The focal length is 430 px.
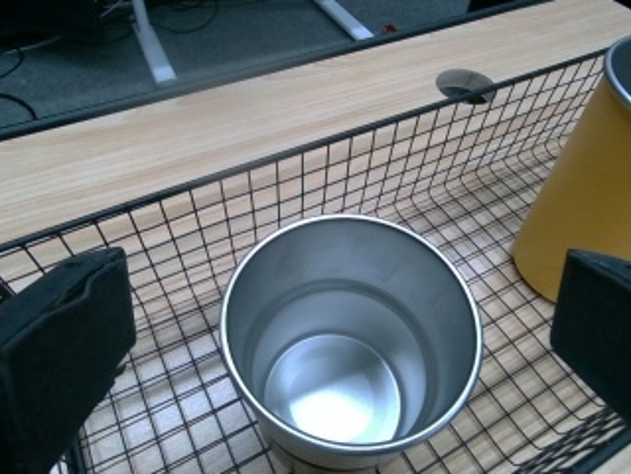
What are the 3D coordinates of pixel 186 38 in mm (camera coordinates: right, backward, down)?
(-471, -1532, -720)

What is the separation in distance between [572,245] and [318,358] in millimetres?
129

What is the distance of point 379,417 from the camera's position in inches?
7.61

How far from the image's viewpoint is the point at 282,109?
0.324m

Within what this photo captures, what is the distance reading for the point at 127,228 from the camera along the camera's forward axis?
249 mm

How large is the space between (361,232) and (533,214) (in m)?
0.116

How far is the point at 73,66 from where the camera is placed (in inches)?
55.45

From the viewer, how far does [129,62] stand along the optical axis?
1.439 meters

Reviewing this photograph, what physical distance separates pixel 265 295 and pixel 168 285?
3.44 inches

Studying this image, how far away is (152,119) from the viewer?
1.011 feet

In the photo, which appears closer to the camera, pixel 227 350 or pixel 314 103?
pixel 227 350

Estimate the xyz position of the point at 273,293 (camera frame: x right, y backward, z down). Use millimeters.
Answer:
(-17, -168, 22)

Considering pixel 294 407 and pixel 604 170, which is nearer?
pixel 604 170

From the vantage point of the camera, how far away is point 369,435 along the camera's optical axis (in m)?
0.188

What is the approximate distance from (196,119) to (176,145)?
30 millimetres

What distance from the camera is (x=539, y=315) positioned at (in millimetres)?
230

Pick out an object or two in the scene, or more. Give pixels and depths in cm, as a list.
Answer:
- silver cup (351, 342): 21.3 cm

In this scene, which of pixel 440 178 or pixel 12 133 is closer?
pixel 12 133
